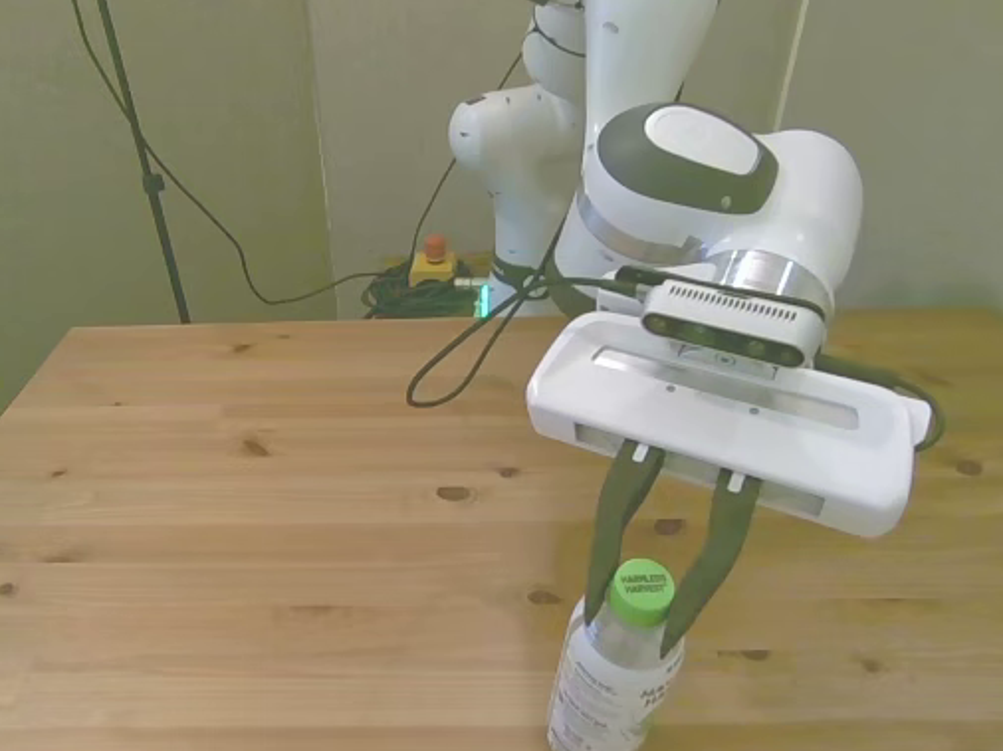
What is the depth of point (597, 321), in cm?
46.5
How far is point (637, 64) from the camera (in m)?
0.613
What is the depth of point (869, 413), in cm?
39.4
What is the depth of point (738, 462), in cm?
39.6
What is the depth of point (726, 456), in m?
0.399
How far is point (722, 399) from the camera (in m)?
0.420
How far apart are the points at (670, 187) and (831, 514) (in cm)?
20.0
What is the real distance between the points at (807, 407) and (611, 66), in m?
0.337
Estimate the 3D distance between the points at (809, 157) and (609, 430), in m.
0.220
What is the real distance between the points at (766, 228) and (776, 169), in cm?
4.2
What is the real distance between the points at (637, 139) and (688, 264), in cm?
8.4
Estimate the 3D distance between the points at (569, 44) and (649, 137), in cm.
19.5
